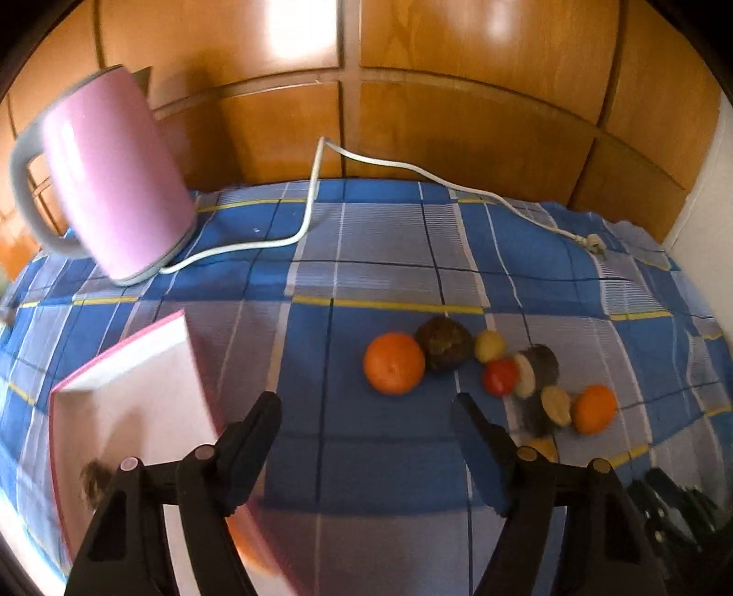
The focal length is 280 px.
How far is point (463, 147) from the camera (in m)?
0.316
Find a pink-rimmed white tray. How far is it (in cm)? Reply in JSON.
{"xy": [132, 404], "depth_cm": 16.1}
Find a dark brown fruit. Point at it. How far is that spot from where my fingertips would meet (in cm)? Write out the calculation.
Where the fingertips would meet: at (363, 392), depth ≈ 13.1 cm
Dark brown fruit: at (443, 343), depth ≈ 18.7 cm
Forward = object depth - fingertip depth = 18.7 - 13.1 = 5.6 cm
Right of the fingertips ≈ 5.4 cm
Down from the fingertips ≈ -1.8 cm
Total distance = √(forward² + right² + down²) = √(5.6² + 5.4² + (-1.8)²) = 8.0 cm
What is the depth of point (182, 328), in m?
0.185
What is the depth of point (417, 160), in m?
0.339
